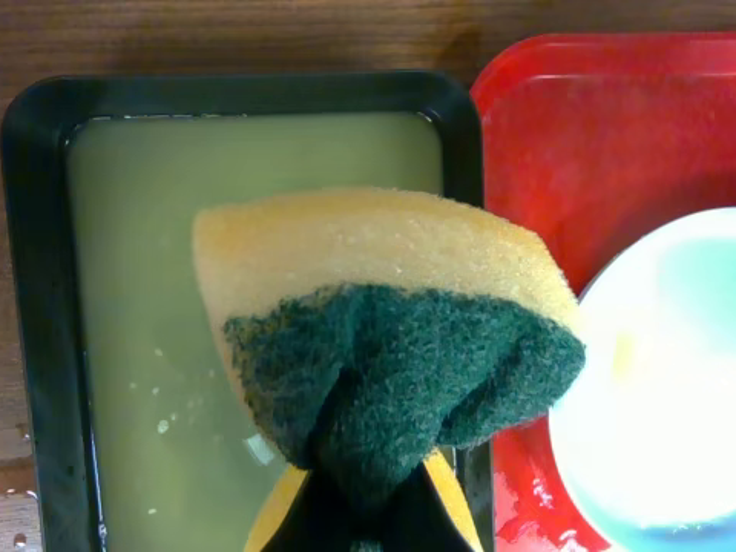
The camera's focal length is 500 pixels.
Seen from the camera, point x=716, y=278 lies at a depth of 10.2 inches.
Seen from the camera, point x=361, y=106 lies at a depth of 9.1 inches.
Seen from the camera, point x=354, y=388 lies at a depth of 2.9 inches.
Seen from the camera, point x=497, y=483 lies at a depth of 10.1 inches.
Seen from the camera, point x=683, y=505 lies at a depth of 10.6 inches.
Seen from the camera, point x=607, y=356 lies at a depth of 10.1 inches.
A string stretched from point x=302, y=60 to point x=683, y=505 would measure 12.1 inches.
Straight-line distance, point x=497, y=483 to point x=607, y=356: 3.5 inches.
